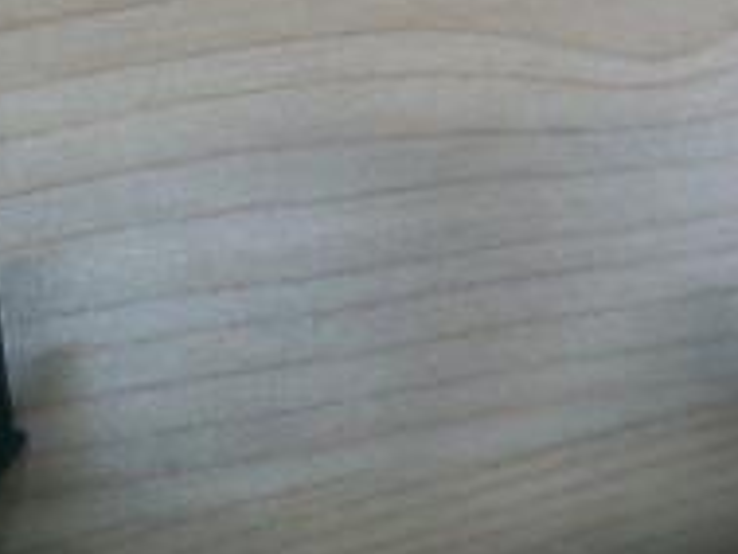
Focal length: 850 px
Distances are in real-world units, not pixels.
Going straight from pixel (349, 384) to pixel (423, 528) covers 0.018 metres.
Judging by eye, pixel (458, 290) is 0.105 metres from the camera.
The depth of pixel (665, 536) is 0.095 metres.
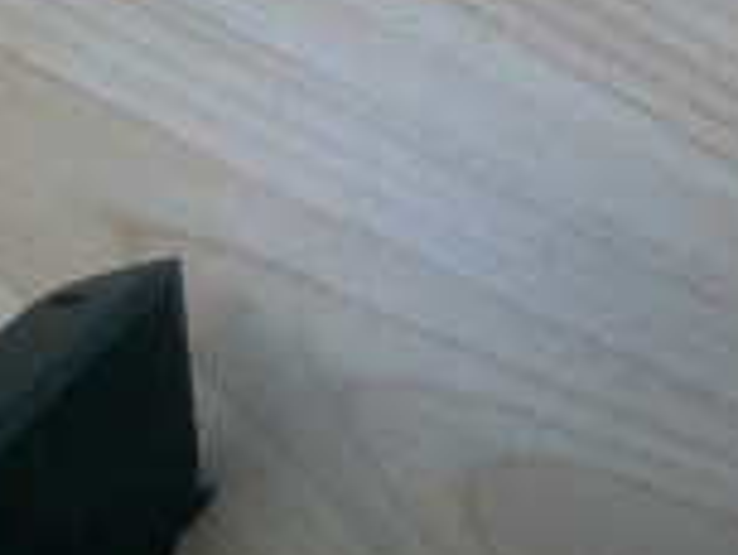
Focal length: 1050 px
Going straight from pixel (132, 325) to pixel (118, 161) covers 0.047 metres.
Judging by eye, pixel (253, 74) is 0.127 metres from the camera.
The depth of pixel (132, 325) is 0.081 metres.
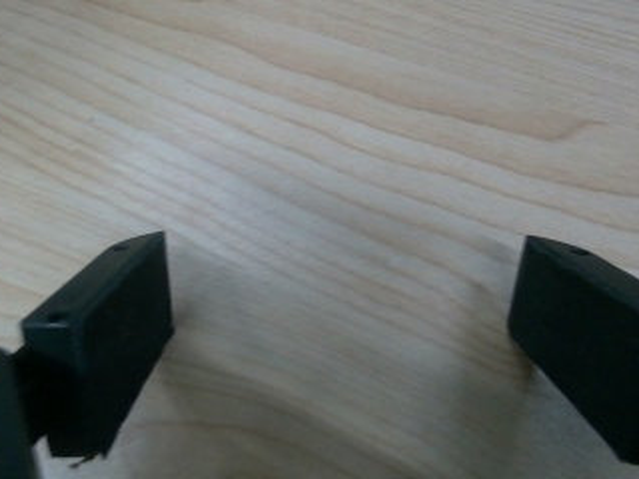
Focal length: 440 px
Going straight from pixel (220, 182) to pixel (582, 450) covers 0.104 metres.
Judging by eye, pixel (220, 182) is 0.118 metres from the camera.
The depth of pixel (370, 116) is 0.130 metres.
